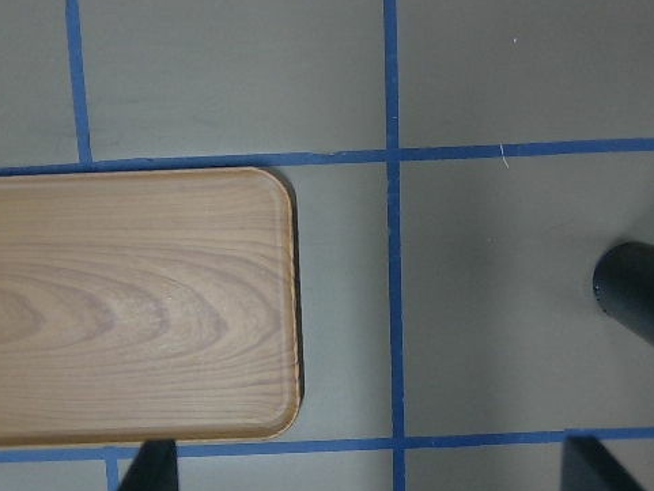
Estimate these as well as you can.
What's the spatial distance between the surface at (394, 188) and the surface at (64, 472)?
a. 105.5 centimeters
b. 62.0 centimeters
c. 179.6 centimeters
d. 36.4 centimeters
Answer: d
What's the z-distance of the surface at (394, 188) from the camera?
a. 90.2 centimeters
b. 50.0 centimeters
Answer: b
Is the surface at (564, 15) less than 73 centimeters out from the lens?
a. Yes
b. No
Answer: a
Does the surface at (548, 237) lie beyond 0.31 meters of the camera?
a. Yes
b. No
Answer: a
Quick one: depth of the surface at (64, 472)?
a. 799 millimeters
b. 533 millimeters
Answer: b
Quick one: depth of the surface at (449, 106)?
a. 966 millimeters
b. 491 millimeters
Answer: b
